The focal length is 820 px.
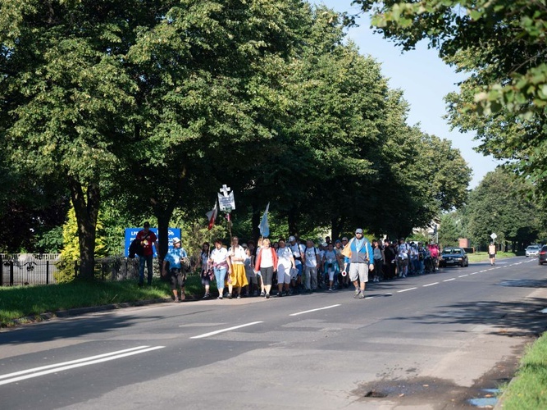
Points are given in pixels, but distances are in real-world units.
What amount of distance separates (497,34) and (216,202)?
1903 cm

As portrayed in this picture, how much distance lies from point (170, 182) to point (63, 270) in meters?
10.5

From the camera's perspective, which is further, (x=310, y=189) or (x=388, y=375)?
(x=310, y=189)

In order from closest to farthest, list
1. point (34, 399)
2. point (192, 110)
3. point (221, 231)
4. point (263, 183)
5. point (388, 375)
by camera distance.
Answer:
1. point (34, 399)
2. point (388, 375)
3. point (192, 110)
4. point (263, 183)
5. point (221, 231)

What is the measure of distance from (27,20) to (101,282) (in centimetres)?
778

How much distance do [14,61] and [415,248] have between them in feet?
107

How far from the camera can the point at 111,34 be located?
22010 millimetres

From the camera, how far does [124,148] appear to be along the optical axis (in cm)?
2326

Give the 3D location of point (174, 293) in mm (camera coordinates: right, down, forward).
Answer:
(-2963, 2657, 24512)

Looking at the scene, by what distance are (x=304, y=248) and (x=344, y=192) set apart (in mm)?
13823

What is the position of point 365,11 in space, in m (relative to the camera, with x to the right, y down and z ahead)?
(1.41, -2.99, 12.67)

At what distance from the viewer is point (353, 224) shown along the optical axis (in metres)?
48.7

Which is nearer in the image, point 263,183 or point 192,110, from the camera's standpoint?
point 192,110

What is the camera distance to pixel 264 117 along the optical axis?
26.3 metres

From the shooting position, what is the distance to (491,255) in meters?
61.9

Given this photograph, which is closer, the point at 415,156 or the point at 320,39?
the point at 320,39

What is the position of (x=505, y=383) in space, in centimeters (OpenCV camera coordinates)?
(255, 196, 906)

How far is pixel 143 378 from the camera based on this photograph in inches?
371

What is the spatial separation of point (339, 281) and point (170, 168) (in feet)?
32.4

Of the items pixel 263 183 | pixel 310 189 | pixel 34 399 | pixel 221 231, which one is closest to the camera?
pixel 34 399

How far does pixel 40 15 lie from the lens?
76.4 ft

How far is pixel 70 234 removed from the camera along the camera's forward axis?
46828 millimetres

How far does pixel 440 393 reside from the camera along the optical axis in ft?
28.7
